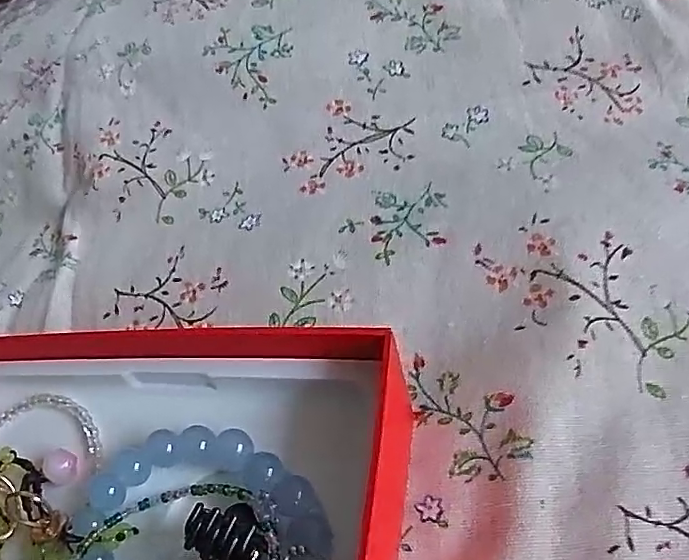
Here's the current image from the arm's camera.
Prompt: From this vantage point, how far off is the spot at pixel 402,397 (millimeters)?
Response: 173 millimeters

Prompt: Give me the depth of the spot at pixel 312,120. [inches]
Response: 11.2 inches

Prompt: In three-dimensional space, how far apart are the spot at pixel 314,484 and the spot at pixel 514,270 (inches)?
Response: 4.3 inches

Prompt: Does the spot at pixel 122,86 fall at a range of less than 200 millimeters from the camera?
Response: no

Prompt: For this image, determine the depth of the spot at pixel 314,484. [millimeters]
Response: 158 millimeters

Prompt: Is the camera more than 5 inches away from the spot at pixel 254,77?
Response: yes

